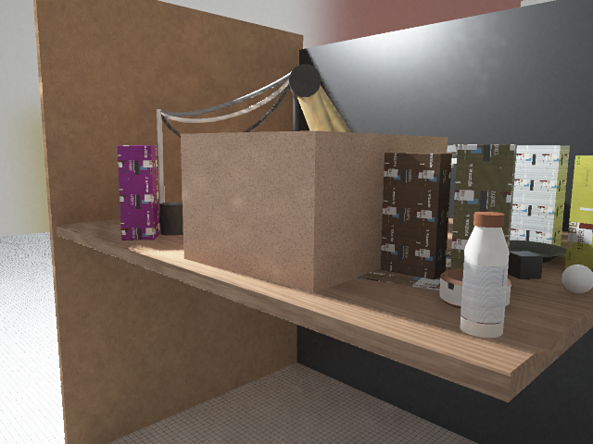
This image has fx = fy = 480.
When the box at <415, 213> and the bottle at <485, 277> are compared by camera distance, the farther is the box.
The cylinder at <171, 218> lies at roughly 108.0 cm from the camera.
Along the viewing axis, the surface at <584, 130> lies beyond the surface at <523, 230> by 16.0 cm.
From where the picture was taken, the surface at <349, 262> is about 72.4 cm away.
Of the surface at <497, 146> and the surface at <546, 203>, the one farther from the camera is the surface at <546, 203>.
